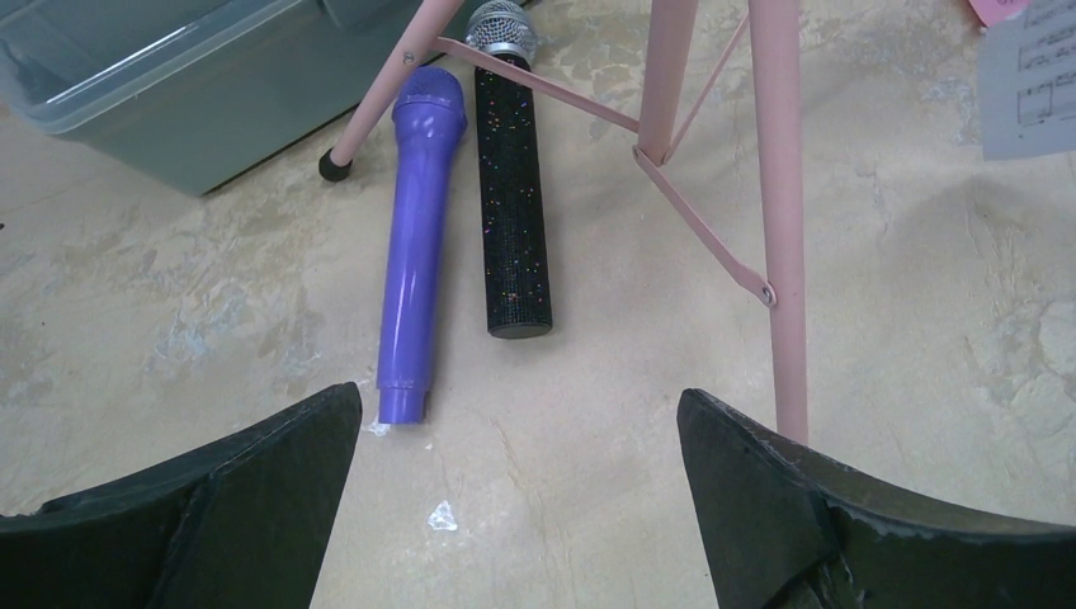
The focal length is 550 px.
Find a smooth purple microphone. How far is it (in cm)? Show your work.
Pixel: (413, 241)
Edge pixels: (410, 424), (433, 66)
Apparent span = sqrt((433 - 410)**2 + (424 - 66)**2) = 359 px
Actual span ~ 23.2 cm
Distance = focal length * actual span / apparent span = 550 * 23.2 / 359 = 35.5 cm
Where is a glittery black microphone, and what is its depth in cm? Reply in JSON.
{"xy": [511, 203], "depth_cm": 33.5}
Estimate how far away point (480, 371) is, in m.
0.34
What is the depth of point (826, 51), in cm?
38.6
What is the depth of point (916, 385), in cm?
31.6
